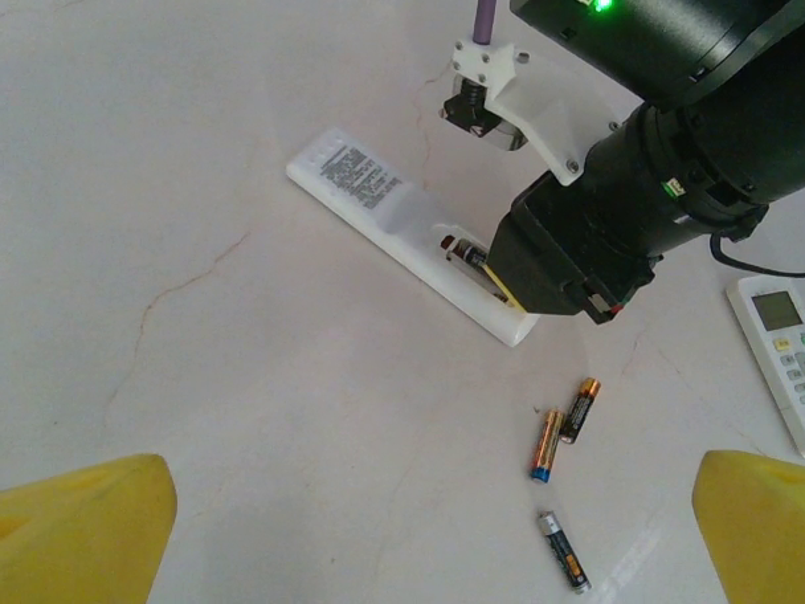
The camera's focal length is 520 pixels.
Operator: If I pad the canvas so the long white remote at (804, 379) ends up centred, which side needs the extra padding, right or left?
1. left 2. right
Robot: 2
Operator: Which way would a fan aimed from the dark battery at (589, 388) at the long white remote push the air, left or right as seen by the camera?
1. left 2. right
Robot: 2
